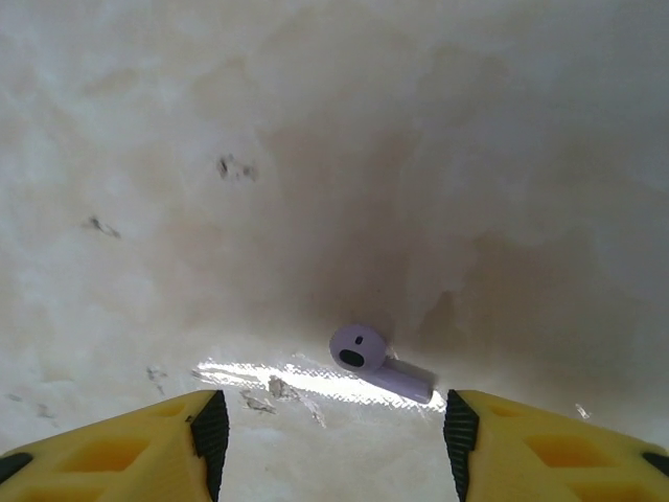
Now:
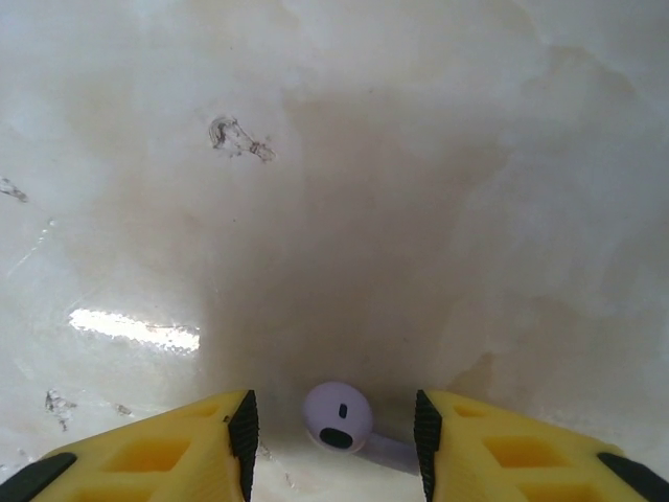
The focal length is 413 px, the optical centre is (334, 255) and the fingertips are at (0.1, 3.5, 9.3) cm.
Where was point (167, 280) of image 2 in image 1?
[207, 274]
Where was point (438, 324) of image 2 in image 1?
[400, 274]
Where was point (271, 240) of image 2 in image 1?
[268, 233]
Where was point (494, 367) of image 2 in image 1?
[454, 302]
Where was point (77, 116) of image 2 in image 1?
[141, 176]
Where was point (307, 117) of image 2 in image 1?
[275, 142]
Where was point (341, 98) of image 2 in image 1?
[294, 124]
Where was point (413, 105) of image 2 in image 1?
[344, 116]
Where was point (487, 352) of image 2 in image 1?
[445, 291]
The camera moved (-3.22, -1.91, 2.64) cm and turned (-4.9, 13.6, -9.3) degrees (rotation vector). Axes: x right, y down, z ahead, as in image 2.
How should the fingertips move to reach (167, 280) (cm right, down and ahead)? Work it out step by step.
Same point in image 1: (207, 274)
Lens distortion: small
With the camera's turn undone = (207, 274) rotated by (4.9, -13.6, 9.3) degrees = (90, 207)
Disparity in x = 90 − 167 = -77 px
Pixels from centre = 90 − 334 = -244 px
Depth = (focal length × move right − pixels from centre × move ahead) ÷ disparity = (413 × (-3.22) − (-244) × 2.64) ÷ (-77) = (-1329.86 − (-644.16)) ÷ (-77) = -685.7 ÷ (-77) = 8.9 cm
Right of the camera = (x − centre x) × depth ÷ focal length = (167 − 334) × 8.9 ÷ 413 = -3.6 cm
Down from the camera = (y − centre y) × depth ÷ focal length = (280 − 255) × 8.9 ÷ 413 = 0.5 cm
Offset = (right, down, depth) − fingertips = (-3.6, 0.5, 8.9) − (0.1, 3.5, 9.3) = (-3.7, -3.0, -0.4) cm
Between the fingers? no
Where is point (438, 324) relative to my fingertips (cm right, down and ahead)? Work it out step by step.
Same point in image 1: (400, 274)
Lens distortion: small
With the camera's turn undone = (400, 274) rotated by (4.9, -13.6, 9.3) degrees = (301, 241)
Disparity in x = 301 − 438 = -137 px
Pixels from centre = 301 − 334 = -33 px
Depth = (focal length × move right − pixels from centre × move ahead) ÷ disparity = (413 × (-3.22) − (-33) × 2.64) ÷ (-137) = (-1329.86 − (-87.12)) ÷ (-137) = -1242.74 ÷ (-137) = 9.1 cm
Right of the camera = (x − centre x) × depth ÷ focal length = (438 − 334) × 9.1 ÷ 413 = 2.3 cm
Down from the camera = (y − centre y) × depth ÷ focal length = (324 − 255) × 9.1 ÷ 413 = 1.5 cm
Offset = (right, down, depth) − fingertips = (2.3, 1.5, 9.1) − (0.1, 3.5, 9.3) = (2.2, -2.0, -0.2) cm
Between the fingers? no
